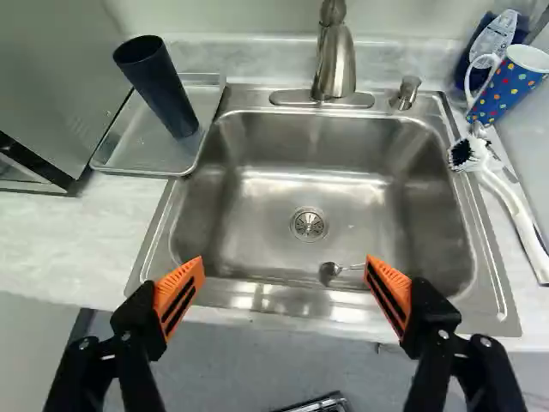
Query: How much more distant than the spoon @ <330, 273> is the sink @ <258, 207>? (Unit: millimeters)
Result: 93
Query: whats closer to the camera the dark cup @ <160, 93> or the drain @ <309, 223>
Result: dark cup
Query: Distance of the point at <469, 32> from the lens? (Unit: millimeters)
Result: 443
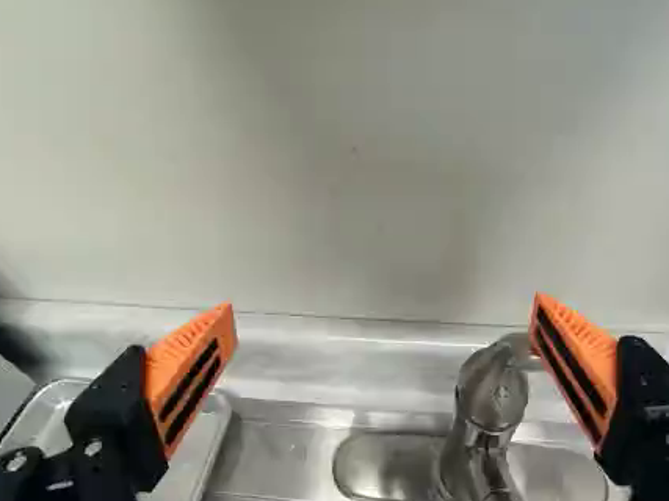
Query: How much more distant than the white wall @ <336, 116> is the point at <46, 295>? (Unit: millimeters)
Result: 228
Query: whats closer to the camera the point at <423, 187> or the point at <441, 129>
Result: point at <441, 129>
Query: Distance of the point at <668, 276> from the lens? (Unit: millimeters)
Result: 290
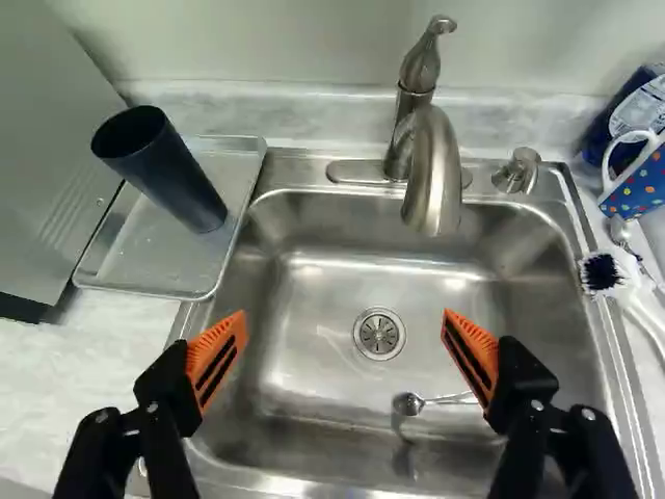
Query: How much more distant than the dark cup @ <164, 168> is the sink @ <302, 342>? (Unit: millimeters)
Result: 248
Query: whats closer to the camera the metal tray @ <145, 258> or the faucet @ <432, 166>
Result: faucet
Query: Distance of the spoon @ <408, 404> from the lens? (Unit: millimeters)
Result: 484
